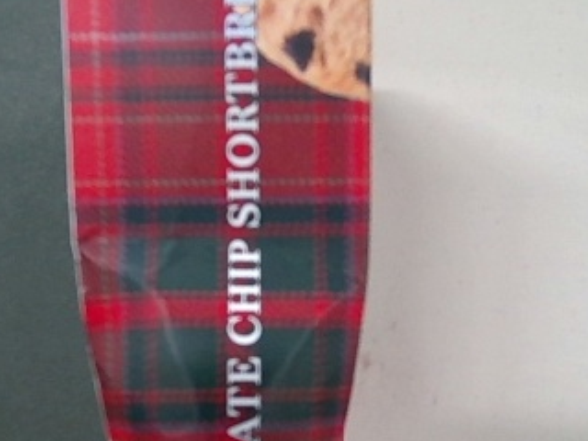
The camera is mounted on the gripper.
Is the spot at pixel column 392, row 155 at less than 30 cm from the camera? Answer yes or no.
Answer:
yes
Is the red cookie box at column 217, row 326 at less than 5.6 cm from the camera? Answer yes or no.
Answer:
no
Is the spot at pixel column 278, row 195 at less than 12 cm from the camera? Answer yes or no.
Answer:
yes
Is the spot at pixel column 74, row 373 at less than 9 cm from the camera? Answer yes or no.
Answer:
no
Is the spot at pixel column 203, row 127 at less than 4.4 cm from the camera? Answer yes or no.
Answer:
no
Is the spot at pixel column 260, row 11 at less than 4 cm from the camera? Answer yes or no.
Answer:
no
